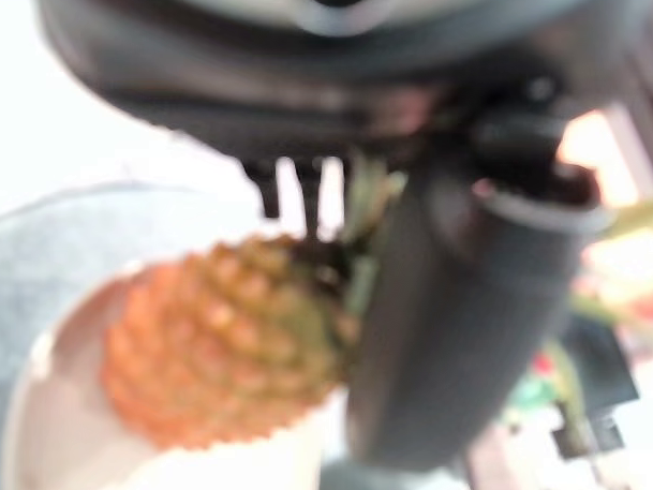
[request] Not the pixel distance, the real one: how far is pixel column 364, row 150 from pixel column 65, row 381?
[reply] 11.8 cm.
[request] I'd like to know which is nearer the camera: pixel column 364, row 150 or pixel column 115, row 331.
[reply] Pixel column 364, row 150.
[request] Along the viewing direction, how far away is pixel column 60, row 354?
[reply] 10.6 cm.
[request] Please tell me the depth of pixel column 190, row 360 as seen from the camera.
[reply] 10.2 cm.
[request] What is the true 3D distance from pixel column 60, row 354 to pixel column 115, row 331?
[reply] 1.7 cm.
